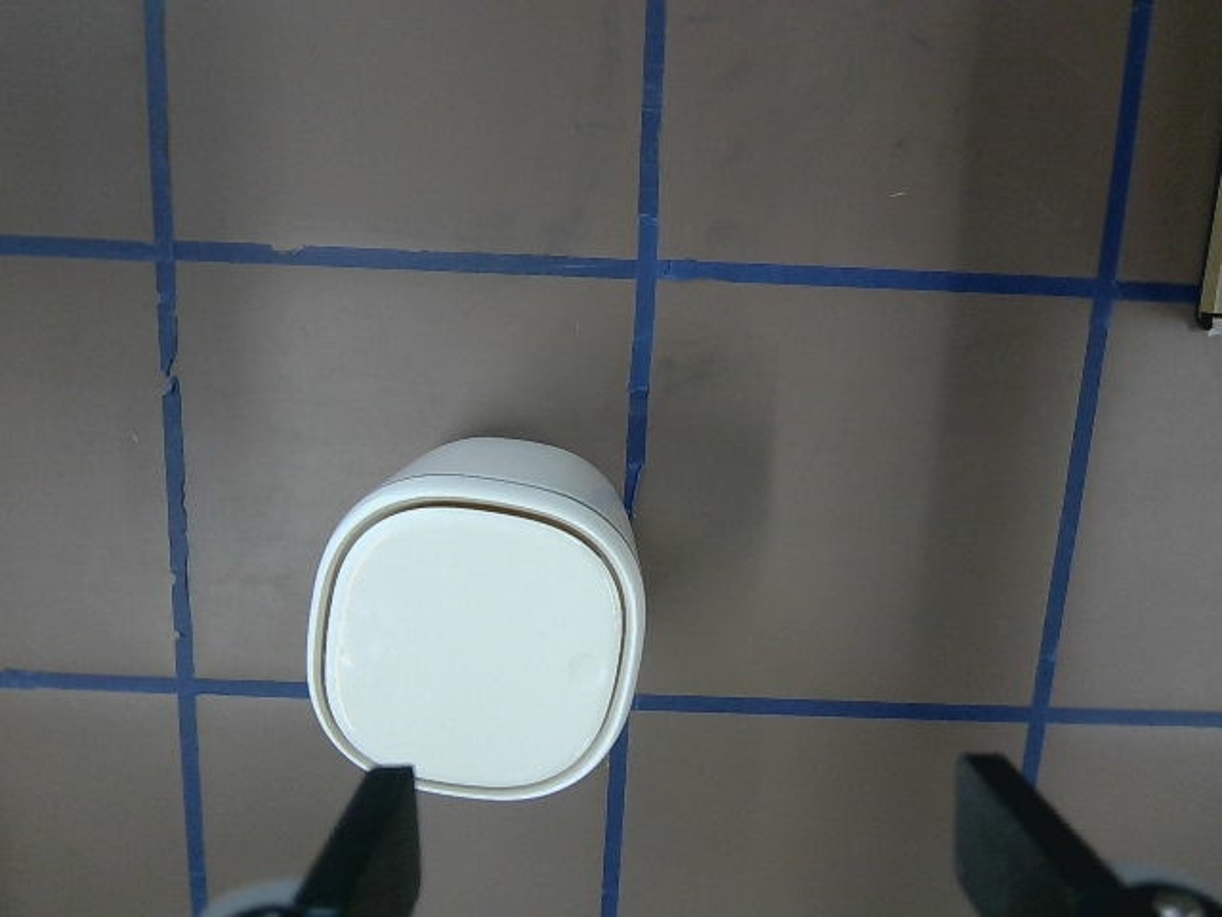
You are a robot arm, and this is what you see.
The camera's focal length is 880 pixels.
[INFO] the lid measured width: 114 mm
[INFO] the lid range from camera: 343 mm
